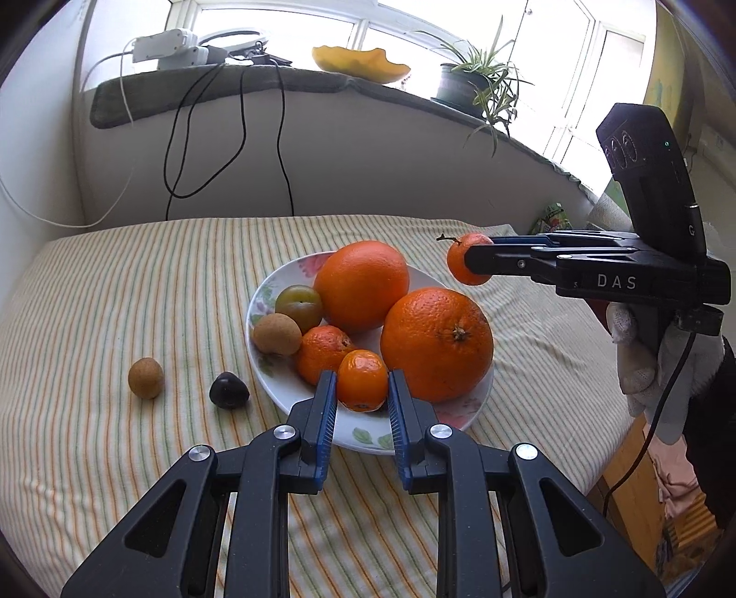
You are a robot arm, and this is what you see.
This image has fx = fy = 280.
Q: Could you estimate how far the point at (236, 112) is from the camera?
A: About 0.315 m.
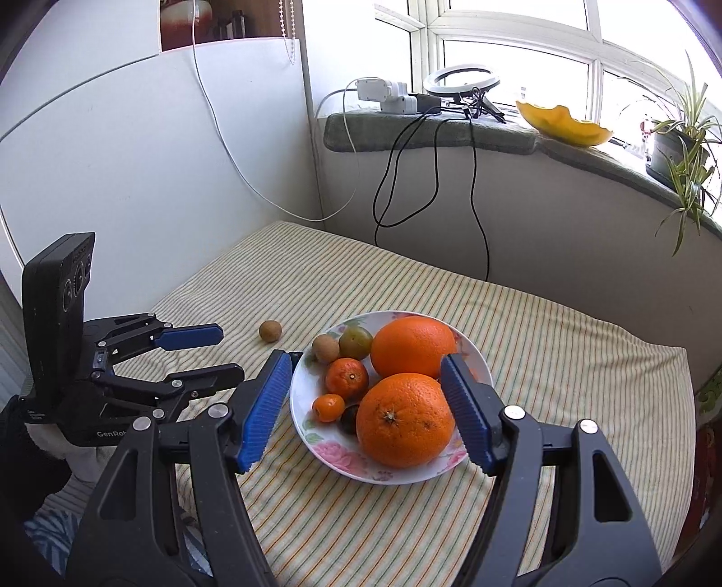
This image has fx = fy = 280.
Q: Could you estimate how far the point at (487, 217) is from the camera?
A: About 0.449 m.
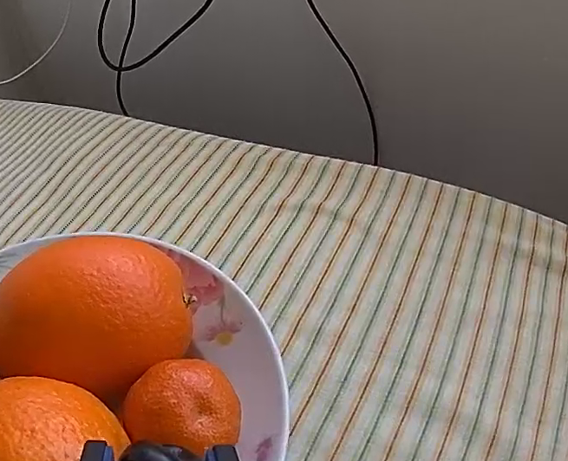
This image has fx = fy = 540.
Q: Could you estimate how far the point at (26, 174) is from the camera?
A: About 0.317 m.
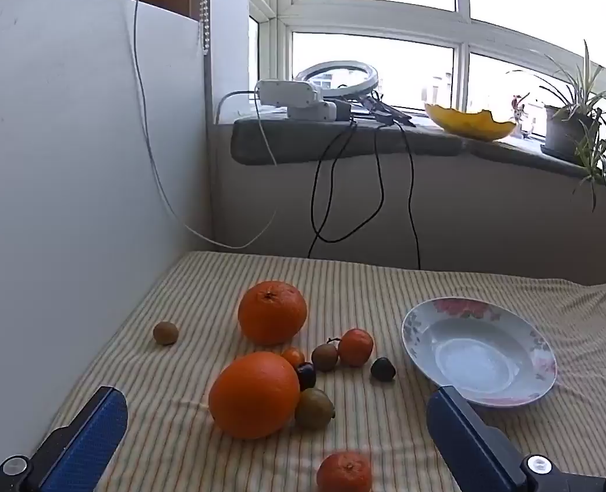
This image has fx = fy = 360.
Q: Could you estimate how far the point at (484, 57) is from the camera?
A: About 1.163 m.
